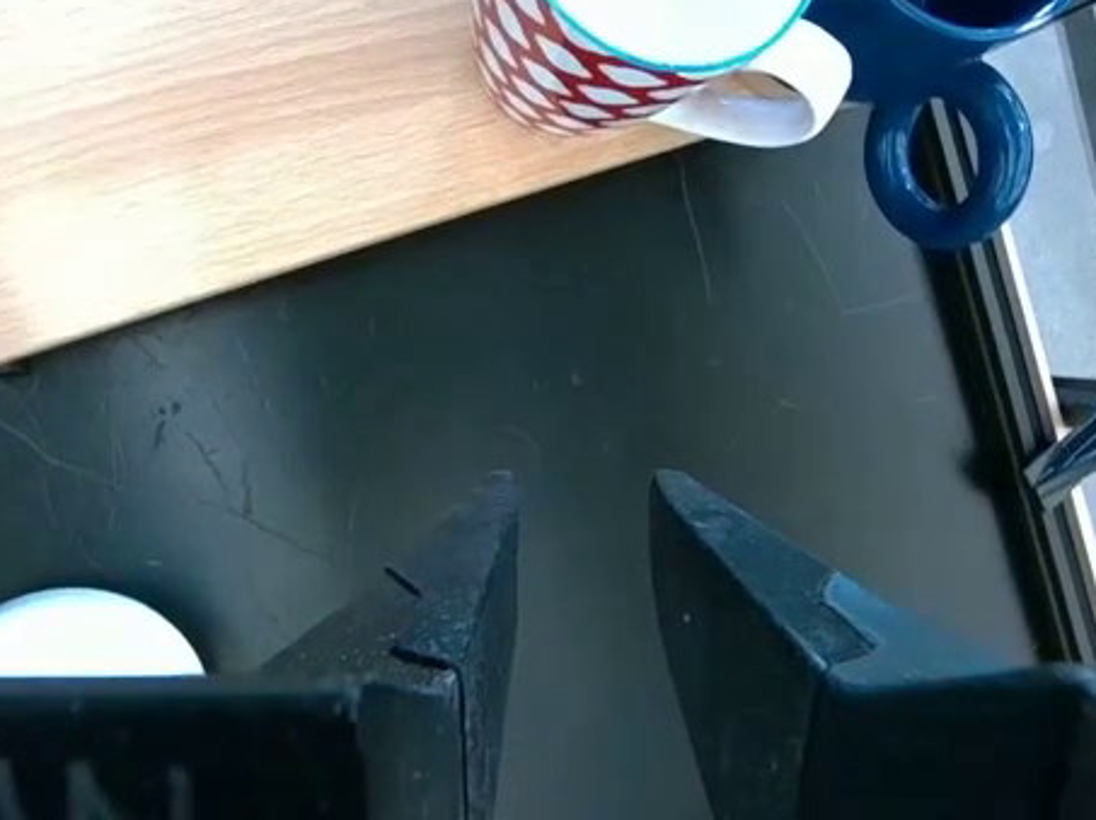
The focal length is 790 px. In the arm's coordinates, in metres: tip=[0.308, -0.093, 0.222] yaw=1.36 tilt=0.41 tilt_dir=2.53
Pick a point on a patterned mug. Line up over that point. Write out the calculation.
Patterned mug: at (639, 37)
Where the gripper would land: (463, 438)
Gap right in the picture ≈ 0.029 m
Gap up in the picture ≈ 0.104 m
Picture right, in the arm's axes = (cos(yaw), sin(yaw)) = (cos(1.36), sin(1.36)) = (0.209, 0.978)
Picture up, in the arm's axes = (-sin(yaw), cos(yaw)) = (-0.978, 0.209)
Move = gap right * picture right + gap up * picture up = 0.029 * (0.209, 0.978) + 0.104 * (-0.978, 0.209) = (-0.096, 0.050) m
Goal = tip + move = (0.308, -0.093) + (-0.096, 0.050) = (0.212, -0.043) m
Length of the move = sqrt((-0.096)^2 + 0.050^2) = 0.108 m
Lined up to begin with (within 0.02 m)? 0.108 >= 0.02, so no
